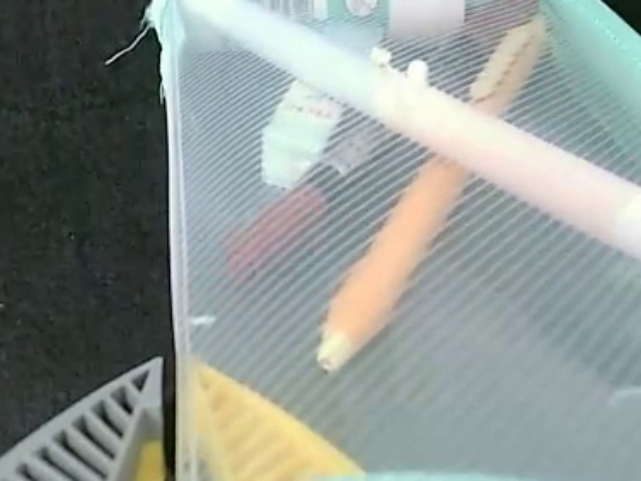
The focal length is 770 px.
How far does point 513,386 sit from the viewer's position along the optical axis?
0.647 feet

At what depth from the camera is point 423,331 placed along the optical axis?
0.197 meters

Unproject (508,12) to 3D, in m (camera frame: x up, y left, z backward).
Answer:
(0.063, -0.052, -0.227)

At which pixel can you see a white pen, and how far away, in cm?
[454, 142], 19.7 cm

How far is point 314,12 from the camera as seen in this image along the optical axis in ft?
0.701

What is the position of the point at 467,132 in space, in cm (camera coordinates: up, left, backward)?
(2.6, -3.5, -19.7)

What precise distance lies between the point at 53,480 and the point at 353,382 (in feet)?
0.377

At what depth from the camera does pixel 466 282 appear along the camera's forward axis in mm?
200

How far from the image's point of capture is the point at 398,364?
0.195 meters

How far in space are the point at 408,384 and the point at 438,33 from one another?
97mm

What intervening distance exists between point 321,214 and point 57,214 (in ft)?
0.436

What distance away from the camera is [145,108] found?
0.292 meters

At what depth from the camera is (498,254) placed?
20.2cm

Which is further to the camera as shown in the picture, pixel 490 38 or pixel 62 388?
pixel 62 388

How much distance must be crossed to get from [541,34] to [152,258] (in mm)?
152

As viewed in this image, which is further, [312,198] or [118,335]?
[118,335]

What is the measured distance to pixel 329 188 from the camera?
0.201m

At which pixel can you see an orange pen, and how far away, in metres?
[420,226], 0.201 metres
